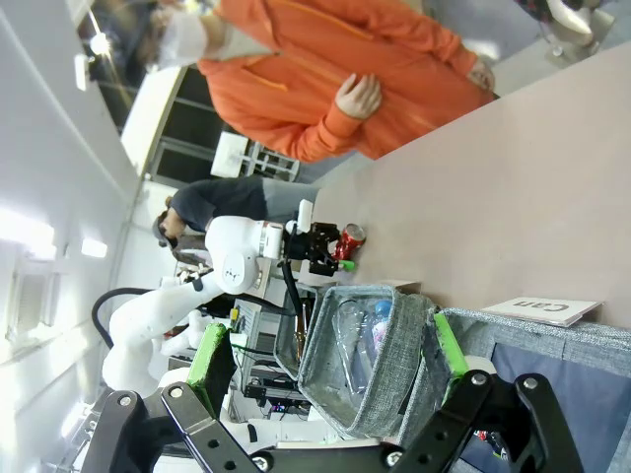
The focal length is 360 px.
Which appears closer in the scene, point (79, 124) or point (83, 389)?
point (79, 124)

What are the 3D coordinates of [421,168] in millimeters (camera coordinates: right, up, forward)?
(204, 144, 668)

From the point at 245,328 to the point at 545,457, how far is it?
254.3cm

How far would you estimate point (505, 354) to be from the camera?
0.372 meters

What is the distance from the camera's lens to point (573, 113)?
1.142 feet

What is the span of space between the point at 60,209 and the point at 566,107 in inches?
140.15

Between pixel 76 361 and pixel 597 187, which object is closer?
pixel 597 187

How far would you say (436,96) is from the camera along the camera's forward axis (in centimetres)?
80.4

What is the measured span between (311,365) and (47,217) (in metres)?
2.946

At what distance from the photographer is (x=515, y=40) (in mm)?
1454

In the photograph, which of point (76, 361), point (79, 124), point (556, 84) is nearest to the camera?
point (556, 84)

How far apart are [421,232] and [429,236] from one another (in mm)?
28

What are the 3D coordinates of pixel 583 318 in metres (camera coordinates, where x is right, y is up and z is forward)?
(0.272, -0.077, 0.290)

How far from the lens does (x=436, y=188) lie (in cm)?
60.6

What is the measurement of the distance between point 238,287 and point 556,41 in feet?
5.002

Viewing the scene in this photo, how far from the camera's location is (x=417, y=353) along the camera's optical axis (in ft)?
1.548

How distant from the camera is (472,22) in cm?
180.3

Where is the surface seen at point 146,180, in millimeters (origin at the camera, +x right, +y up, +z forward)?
(-2644, 976, 5137)

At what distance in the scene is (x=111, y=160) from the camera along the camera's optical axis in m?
3.741

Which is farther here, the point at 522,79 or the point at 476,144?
the point at 522,79

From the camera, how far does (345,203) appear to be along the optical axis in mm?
983

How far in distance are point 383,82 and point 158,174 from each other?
5178mm

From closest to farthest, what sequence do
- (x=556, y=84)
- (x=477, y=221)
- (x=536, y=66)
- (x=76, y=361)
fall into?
1. (x=556, y=84)
2. (x=477, y=221)
3. (x=536, y=66)
4. (x=76, y=361)
